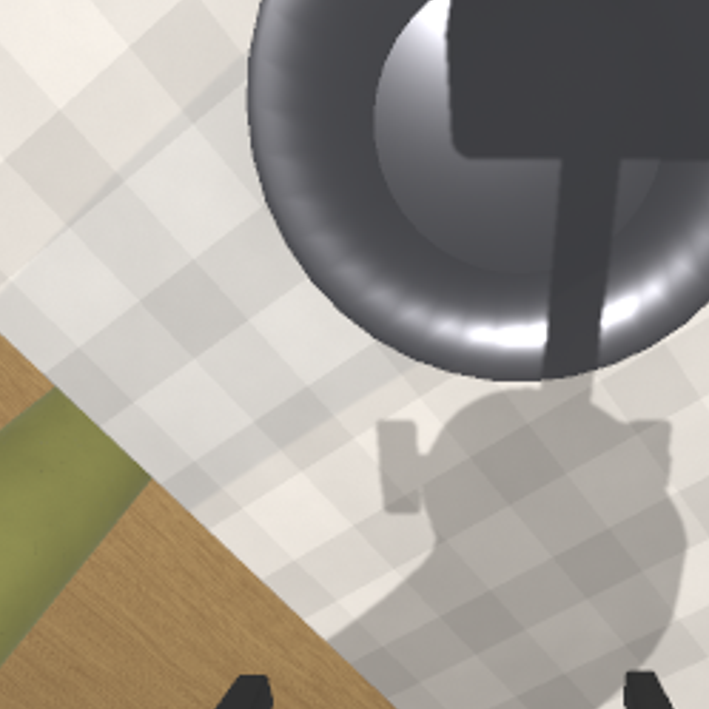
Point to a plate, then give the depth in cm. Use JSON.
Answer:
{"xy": [522, 92], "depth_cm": 20.4}

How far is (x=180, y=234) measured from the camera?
25.0cm

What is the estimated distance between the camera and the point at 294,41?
20.5cm

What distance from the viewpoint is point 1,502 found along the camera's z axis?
0.425m

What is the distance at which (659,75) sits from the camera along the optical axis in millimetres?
194

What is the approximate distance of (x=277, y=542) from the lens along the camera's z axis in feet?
0.969

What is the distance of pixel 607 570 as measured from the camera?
27.1 centimetres

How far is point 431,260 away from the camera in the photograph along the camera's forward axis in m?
0.228
